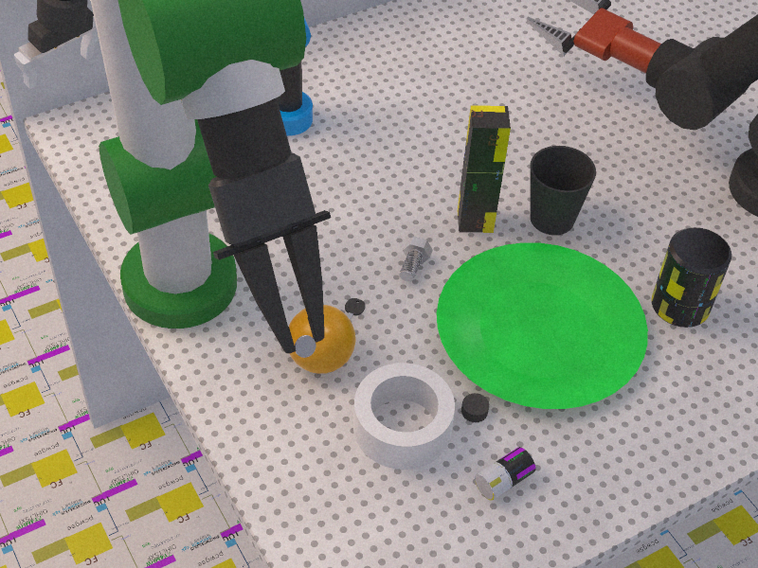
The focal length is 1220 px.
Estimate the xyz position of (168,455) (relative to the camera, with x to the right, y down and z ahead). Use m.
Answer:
(-0.392, 0.320, 2.266)

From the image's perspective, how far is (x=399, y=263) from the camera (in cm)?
155.7

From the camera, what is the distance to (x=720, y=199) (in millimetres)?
1654

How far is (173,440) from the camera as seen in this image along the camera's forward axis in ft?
7.51

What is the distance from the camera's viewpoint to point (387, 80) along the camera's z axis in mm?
1784

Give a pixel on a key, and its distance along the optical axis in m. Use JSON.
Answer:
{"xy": [354, 307], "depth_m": 1.504}

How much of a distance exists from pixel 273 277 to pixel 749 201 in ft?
2.78

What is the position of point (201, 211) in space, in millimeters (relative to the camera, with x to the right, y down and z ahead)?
(-202, -82, 1384)

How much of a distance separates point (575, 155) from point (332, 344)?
1.404ft

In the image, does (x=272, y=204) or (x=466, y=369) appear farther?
(x=466, y=369)

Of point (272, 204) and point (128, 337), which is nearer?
point (272, 204)

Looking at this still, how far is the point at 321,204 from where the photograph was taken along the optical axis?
161.9 centimetres

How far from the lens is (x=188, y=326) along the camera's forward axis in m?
1.47

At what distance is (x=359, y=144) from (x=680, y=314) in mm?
504

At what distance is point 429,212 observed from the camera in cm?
161.7

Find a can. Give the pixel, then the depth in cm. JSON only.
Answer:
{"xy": [691, 276], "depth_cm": 143.4}

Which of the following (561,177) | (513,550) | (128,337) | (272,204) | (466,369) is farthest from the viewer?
(128,337)

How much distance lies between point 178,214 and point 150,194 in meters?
0.05

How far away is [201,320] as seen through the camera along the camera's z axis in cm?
147.1
